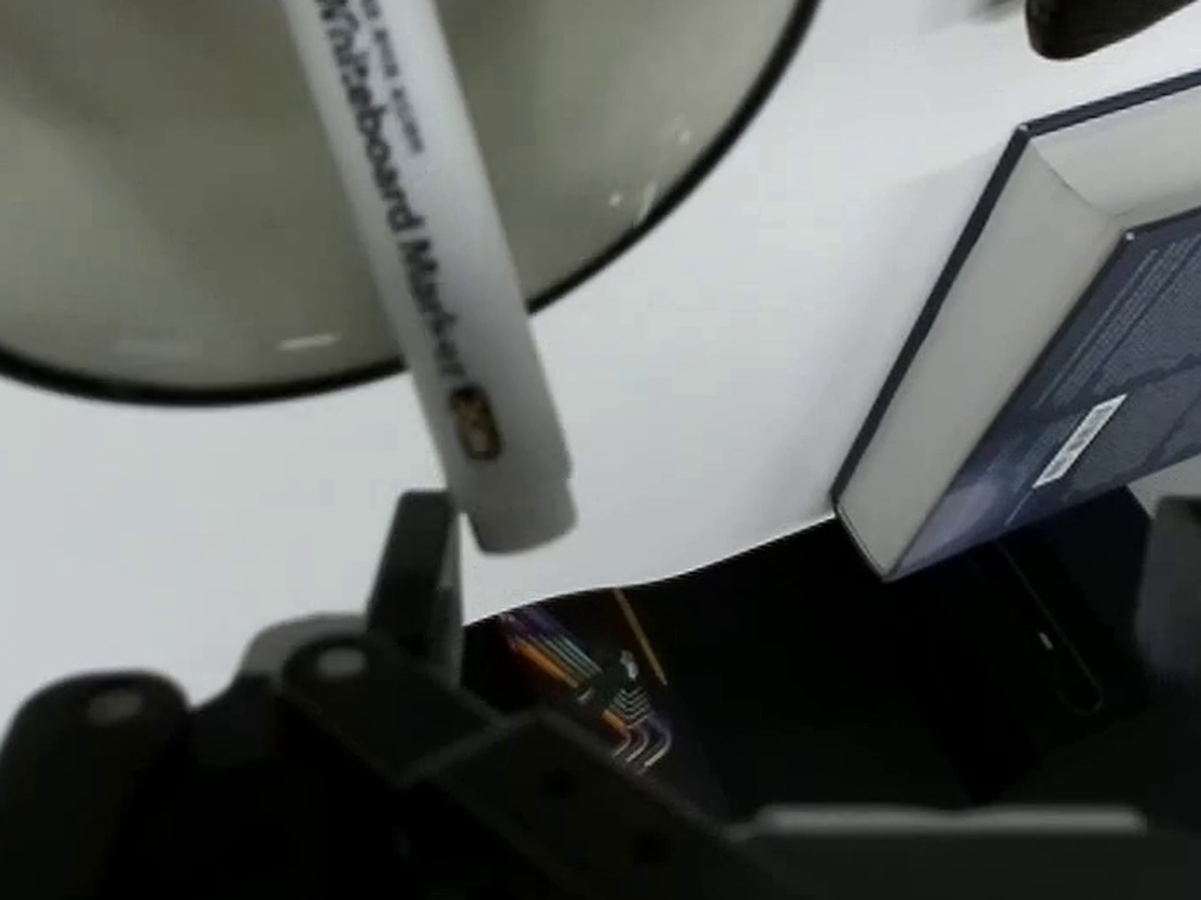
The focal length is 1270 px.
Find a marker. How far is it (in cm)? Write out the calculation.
Location: (400, 156)
Edges: (339, 164), (469, 121)
Size in pixels = √((469 − 339)² + (164 − 121)²) = 137 px
Actual size ≈ 1.4 cm
Depth = focal length × actual size / size in pixels = 1270 × 1.4 / 137 = 13.0 cm
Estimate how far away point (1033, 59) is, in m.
0.323
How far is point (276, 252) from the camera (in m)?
0.148
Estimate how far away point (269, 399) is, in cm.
14.5
